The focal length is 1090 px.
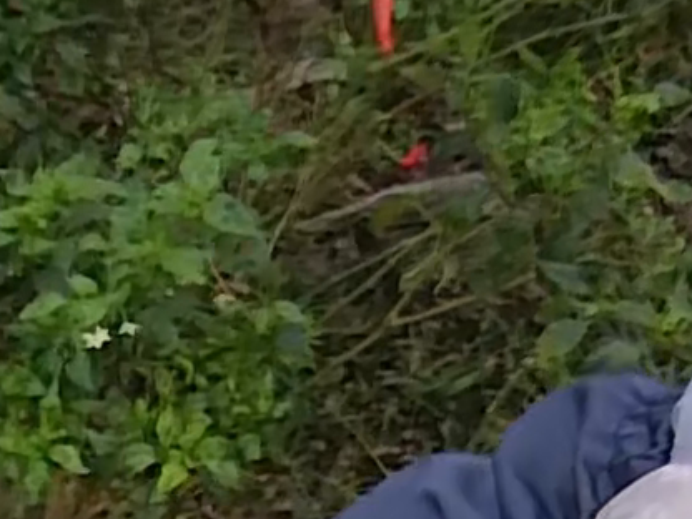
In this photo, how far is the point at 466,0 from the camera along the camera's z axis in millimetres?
1050

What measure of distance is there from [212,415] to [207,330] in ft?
0.328

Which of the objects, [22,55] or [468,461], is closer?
[468,461]

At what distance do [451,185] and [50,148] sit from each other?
77.1cm

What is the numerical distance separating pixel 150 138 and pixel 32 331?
16.5 cm

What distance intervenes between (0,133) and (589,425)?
497 millimetres

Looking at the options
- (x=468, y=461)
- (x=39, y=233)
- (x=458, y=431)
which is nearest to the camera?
(x=468, y=461)

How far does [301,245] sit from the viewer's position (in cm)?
139.8

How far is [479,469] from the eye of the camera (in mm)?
424

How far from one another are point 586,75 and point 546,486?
600mm

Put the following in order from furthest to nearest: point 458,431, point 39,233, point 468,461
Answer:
point 458,431 → point 39,233 → point 468,461

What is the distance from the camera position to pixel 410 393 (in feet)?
4.543

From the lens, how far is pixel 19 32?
738 millimetres

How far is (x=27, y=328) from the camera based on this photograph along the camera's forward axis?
0.682m

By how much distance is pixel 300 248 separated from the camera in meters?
1.395

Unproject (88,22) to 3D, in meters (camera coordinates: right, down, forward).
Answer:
(-0.180, -0.165, 0.772)

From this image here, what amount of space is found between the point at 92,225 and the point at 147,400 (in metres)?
0.119

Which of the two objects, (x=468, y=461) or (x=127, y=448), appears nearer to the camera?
(x=468, y=461)

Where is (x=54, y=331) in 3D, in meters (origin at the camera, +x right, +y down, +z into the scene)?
(-0.185, 0.046, 0.682)

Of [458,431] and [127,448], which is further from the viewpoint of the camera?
[458,431]

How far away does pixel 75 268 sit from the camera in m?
0.686

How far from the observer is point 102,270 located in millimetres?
687

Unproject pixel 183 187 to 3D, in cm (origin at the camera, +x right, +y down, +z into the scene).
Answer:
(-9.5, -4.2, 63.9)
